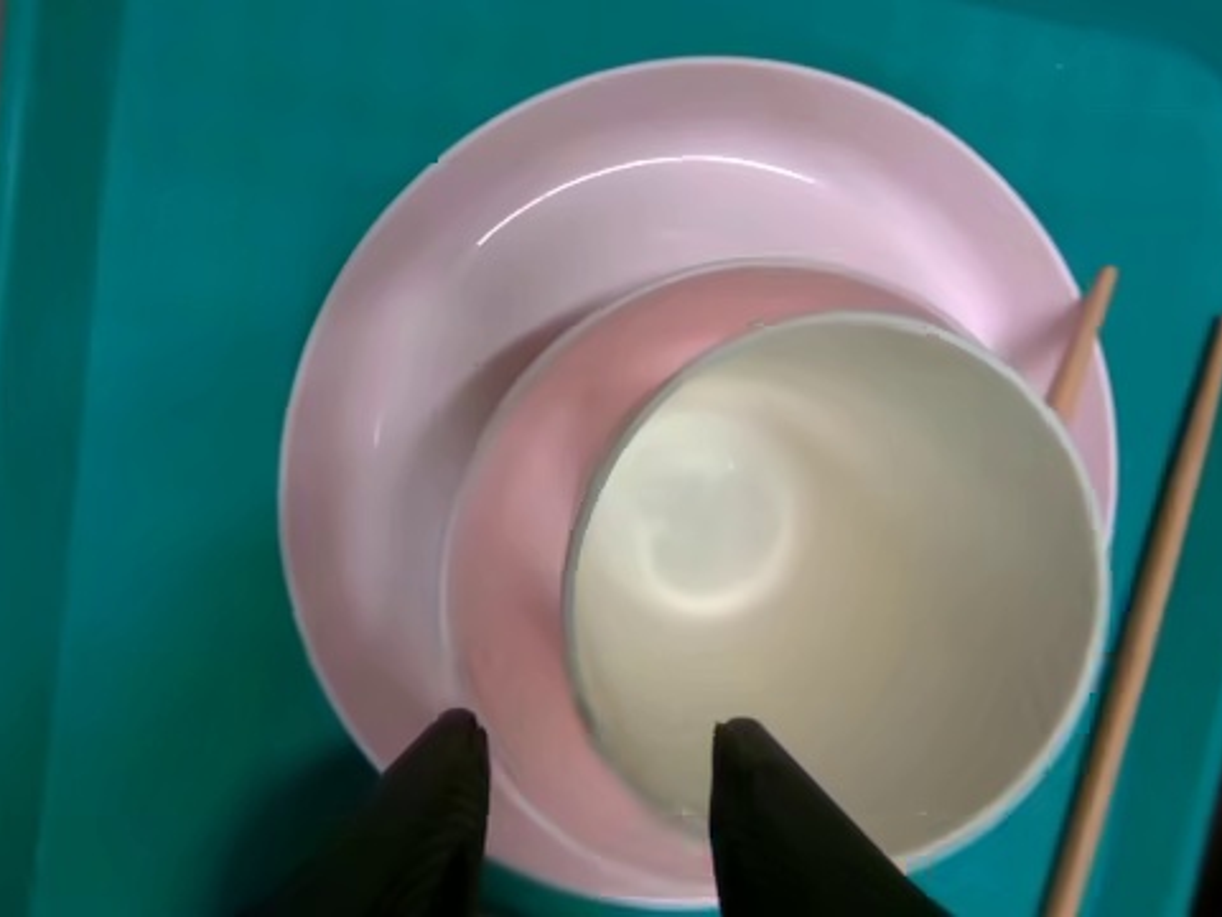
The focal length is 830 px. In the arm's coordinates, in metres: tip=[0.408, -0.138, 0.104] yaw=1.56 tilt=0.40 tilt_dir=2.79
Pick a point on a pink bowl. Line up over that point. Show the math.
Pink bowl: pixel (576, 398)
Spot straight below the gripper: (537, 567)
Offset right in the picture ~ 0.005 m
Offset up in the picture ~ 0.040 m
Picture right, in the arm's axes = (cos(yaw), sin(yaw)) = (cos(1.56), sin(1.56)) = (0.011, 1.000)
Picture up, in the arm's axes = (-sin(yaw), cos(yaw)) = (-1.000, 0.011)
Move = offset right * picture right + offset up * picture up = 0.005 * (0.011, 1.000) + 0.040 * (-1.000, 0.011) = (-0.040, 0.005) m
Target = tip + move = (0.408, -0.138) + (-0.040, 0.005) = (0.368, -0.133) m
Length of the move = sqrt((-0.040)**2 + 0.005**2) = 0.040 m
Lined up already (within 0.02 m)? 0.040 >= 0.02, so no
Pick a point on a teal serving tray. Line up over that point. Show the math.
Teal serving tray: pixel (220, 128)
Spot straight below the gripper: (537, 567)
Offset right in the picture ~ -0.071 m
Offset up in the picture ~ 0.098 m
Picture right, in the arm's axes = (cos(yaw), sin(yaw)) = (cos(1.56), sin(1.56)) = (0.011, 1.000)
Picture up, in the arm's axes = (-sin(yaw), cos(yaw)) = (-1.000, 0.011)
Move = offset right * picture right + offset up * picture up = -0.071 * (0.011, 1.000) + 0.098 * (-1.000, 0.011) = (-0.099, -0.070) m
Target = tip + move = (0.408, -0.138) + (-0.099, -0.070) = (0.309, -0.208) m
Length of the move = sqrt((-0.099)**2 + (-0.070)**2) = 0.121 m
Lined up already (within 0.02 m)? 0.121 >= 0.02, so no
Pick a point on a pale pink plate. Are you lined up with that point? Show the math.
Pale pink plate: pixel (683, 164)
Spot straight below the gripper: (537, 567)
Offset right in the picture ~ 0.031 m
Offset up in the picture ~ 0.092 m
Picture right, in the arm's axes = (cos(yaw), sin(yaw)) = (cos(1.56), sin(1.56)) = (0.011, 1.000)
Picture up, in the arm's axes = (-sin(yaw), cos(yaw)) = (-1.000, 0.011)
Move = offset right * picture right + offset up * picture up = 0.031 * (0.011, 1.000) + 0.092 * (-1.000, 0.011) = (-0.092, 0.032) m
Target = tip + move = (0.408, -0.138) + (-0.092, 0.032) = (0.316, -0.106) m
Length of the move = sqrt((-0.092)**2 + 0.032**2) = 0.097 m
Lined up (within 0.02 m)? 0.097 >= 0.02, so no
